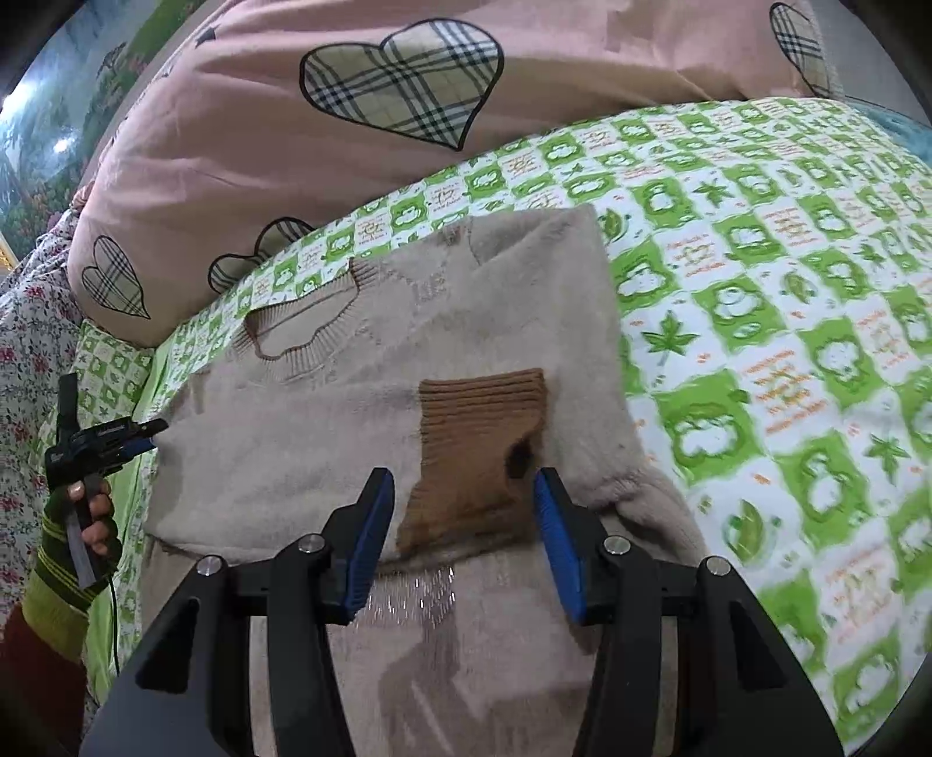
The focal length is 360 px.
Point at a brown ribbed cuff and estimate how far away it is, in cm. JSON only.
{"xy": [484, 443], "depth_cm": 14.1}
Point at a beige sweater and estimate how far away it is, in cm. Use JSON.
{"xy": [408, 373], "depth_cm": 21.0}
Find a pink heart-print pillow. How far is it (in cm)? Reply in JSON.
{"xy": [350, 146], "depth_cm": 31.1}
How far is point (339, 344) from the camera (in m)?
0.254
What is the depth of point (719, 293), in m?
0.143
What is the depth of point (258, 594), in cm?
6.2
